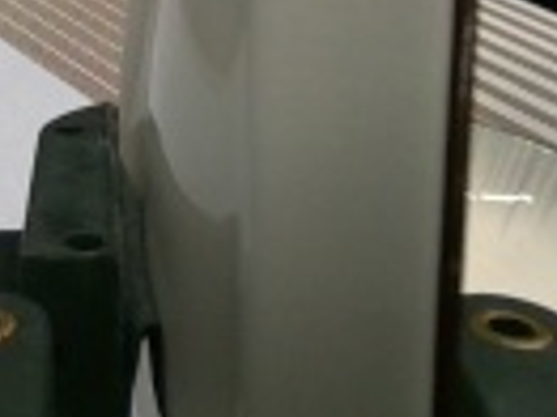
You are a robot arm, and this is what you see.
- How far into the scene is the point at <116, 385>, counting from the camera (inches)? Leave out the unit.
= 3.2
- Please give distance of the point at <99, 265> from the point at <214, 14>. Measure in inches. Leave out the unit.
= 1.0
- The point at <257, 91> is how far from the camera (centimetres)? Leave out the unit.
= 6.2
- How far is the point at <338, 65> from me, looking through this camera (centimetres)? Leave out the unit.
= 6.1
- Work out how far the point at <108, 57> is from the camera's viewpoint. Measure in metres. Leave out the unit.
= 0.378
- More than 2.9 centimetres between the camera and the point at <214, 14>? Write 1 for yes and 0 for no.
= 1
